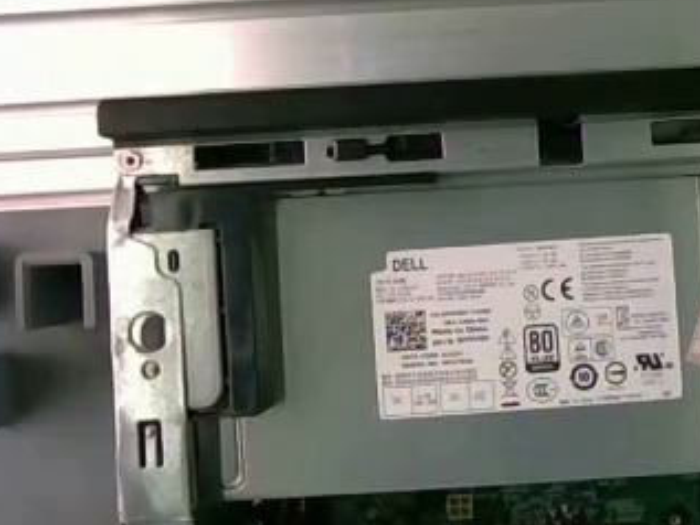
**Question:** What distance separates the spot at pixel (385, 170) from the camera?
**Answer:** About 21.2 centimeters.

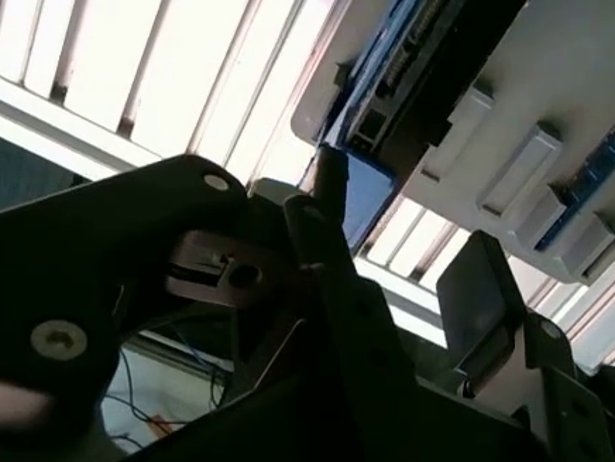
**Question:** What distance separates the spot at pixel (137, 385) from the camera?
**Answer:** About 138.5 centimeters.

